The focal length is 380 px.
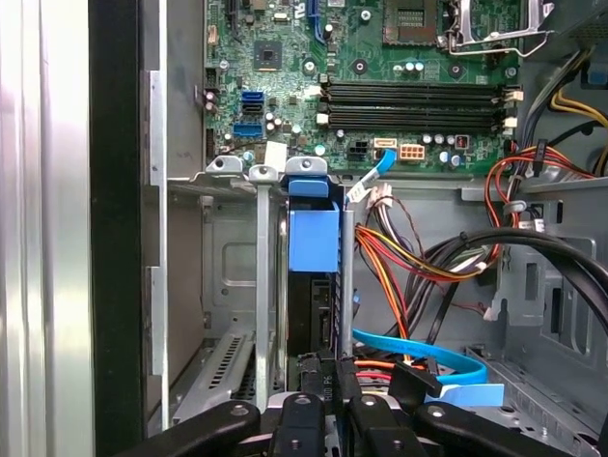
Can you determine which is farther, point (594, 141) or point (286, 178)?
point (594, 141)

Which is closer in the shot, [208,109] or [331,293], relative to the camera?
[331,293]

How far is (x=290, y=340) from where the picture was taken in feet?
0.551

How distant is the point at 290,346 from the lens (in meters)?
0.168

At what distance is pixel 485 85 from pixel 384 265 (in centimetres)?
16.4

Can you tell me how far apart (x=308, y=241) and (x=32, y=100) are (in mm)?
292

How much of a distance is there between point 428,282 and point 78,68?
323 millimetres

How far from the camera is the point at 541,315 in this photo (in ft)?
0.865

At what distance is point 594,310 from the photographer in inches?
7.70

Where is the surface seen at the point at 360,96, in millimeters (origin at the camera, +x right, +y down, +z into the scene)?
(43, -101, 293)

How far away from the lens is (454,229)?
1.033 feet

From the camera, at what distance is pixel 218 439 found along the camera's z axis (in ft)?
0.319

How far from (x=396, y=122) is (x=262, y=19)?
13.0 cm

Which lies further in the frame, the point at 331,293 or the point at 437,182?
the point at 437,182

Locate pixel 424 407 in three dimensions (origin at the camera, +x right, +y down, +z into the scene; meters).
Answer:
(0.035, 0.052, 0.109)

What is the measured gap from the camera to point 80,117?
31.3 cm

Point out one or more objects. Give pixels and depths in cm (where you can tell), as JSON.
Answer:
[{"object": "flat blue cable", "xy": [420, 350]}, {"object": "disk", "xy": [313, 288], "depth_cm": 16.6}]

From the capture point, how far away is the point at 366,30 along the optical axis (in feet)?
0.969
